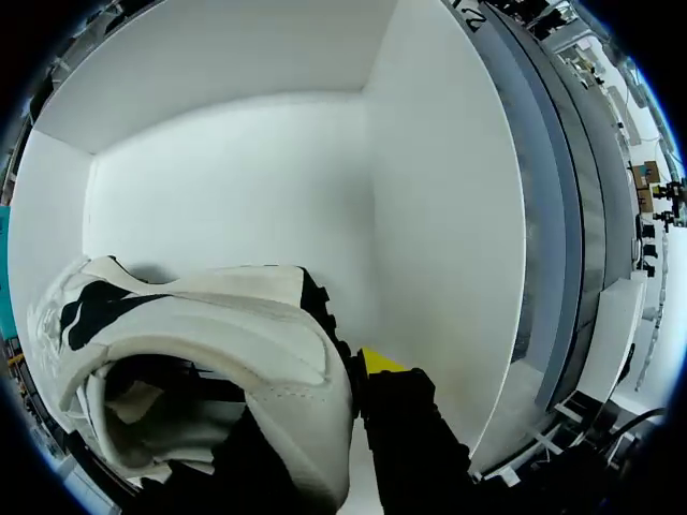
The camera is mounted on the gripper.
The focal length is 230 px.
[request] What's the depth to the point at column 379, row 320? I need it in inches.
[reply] 7.5 in
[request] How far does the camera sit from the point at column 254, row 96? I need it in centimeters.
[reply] 16.3 cm
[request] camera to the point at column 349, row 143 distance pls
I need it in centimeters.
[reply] 18.1 cm
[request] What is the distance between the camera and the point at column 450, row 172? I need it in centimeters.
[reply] 8.4 cm
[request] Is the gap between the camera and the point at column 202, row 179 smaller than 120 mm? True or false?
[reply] false
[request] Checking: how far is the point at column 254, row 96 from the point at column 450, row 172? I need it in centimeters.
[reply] 19.6 cm
